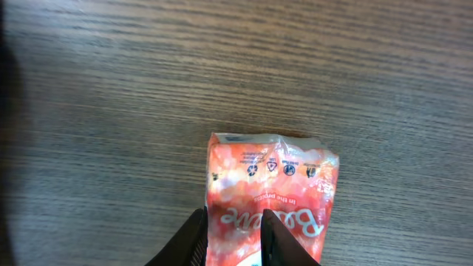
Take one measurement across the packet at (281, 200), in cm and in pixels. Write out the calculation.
Actual size ≈ 5.4 cm
Endpoints: (206, 199), (332, 201)
Size in the image = √((332 - 206)² + (201 - 199)²) = 126 px
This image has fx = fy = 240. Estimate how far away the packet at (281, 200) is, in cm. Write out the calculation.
Distance = focal length · actual size / size in the image = 240 · 5.4 / 126 = 10.3 cm
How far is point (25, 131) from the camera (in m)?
0.115
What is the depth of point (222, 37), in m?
0.109
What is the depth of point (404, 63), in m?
0.113
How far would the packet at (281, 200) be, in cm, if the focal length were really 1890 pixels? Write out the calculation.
Distance = focal length · actual size / size in the image = 1890 · 5.4 / 126 = 81.0 cm
